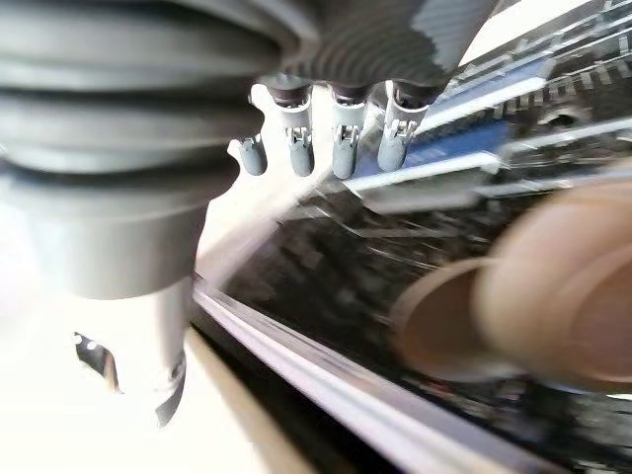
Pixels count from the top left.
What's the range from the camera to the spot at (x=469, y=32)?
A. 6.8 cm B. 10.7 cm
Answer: A. 6.8 cm
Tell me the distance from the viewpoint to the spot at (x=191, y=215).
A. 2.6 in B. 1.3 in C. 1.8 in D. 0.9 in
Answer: A. 2.6 in
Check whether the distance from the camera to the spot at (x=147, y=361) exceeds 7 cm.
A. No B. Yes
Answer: B. Yes
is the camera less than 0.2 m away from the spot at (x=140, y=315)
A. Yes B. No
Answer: A. Yes
